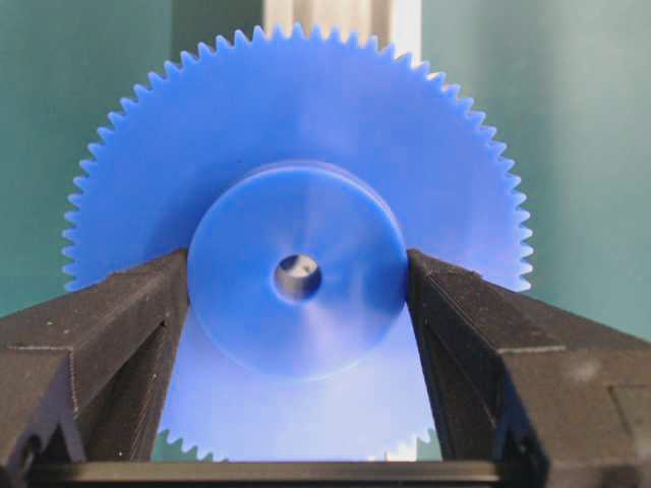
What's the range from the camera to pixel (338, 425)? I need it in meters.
0.175 m.
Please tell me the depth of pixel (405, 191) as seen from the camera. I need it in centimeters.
16.8 cm.
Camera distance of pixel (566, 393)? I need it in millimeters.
90 mm.
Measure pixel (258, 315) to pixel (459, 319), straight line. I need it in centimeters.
5.9 cm.
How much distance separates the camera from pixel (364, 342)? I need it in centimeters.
16.2 cm.
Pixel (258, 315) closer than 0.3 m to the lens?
Yep.
